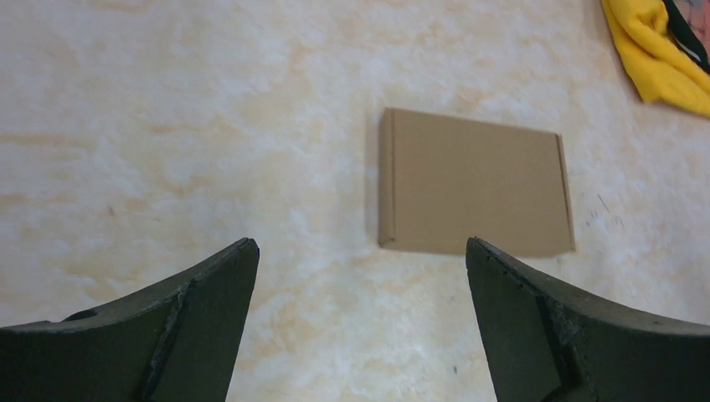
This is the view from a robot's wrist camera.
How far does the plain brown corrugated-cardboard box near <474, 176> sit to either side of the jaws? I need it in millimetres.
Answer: right 112 mm
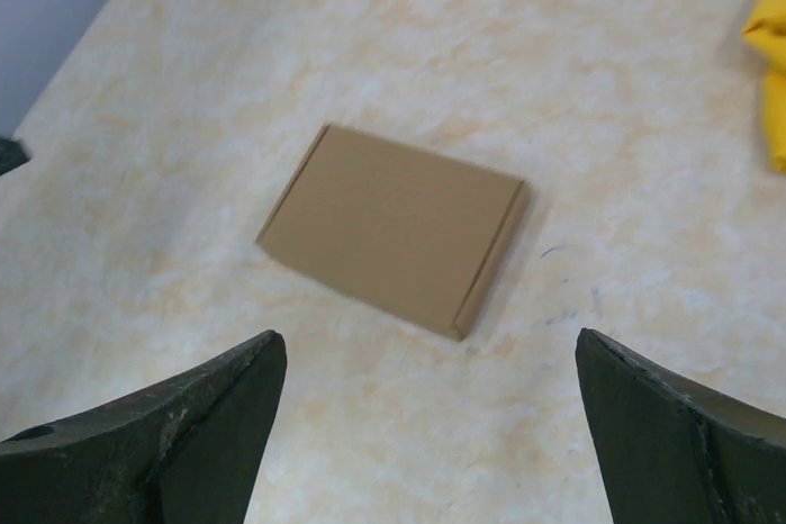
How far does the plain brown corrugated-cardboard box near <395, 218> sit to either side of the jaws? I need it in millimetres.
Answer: left 35 mm
